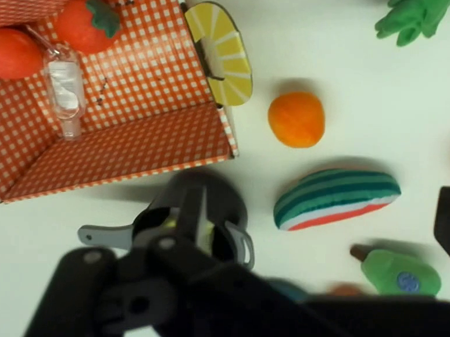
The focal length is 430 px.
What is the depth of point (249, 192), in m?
0.500
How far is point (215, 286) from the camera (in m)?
0.091
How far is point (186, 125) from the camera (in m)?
0.411
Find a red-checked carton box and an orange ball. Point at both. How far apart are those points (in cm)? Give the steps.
Red-checked carton box: pixel (146, 150), depth ≈ 40.1 cm
Orange ball: pixel (296, 119), depth ≈ 39.1 cm
Offset in the image plane ≈ 14.3 cm
Depth offset = 40.1 − 39.1 = 1.0 cm
Distance = √(offset in the image plane² + depth offset²) = √(14.3² + 1.0²) = 14.3 cm
